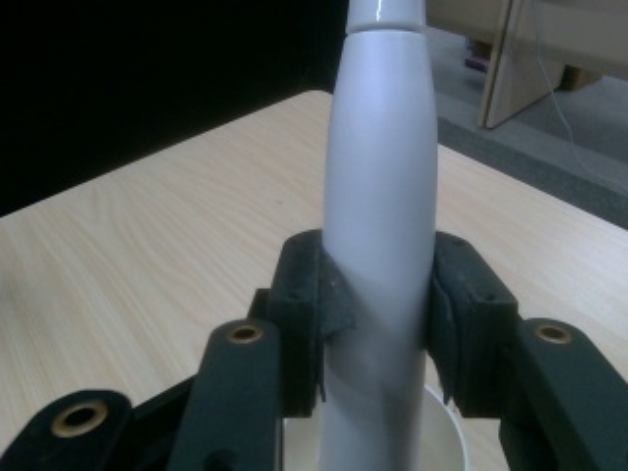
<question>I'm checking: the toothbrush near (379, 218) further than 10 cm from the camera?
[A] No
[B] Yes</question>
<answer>[A]</answer>
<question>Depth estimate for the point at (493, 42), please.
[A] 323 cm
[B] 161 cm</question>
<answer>[B]</answer>
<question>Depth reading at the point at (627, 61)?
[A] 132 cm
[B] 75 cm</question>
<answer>[A]</answer>
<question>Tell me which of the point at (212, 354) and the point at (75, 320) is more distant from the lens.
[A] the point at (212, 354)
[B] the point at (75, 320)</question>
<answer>[B]</answer>
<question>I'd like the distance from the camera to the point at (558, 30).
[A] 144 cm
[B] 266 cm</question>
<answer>[A]</answer>
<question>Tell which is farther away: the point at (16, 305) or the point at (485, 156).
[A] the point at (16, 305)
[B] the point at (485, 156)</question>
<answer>[B]</answer>
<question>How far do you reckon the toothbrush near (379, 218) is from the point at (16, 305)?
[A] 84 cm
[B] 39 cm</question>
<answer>[B]</answer>
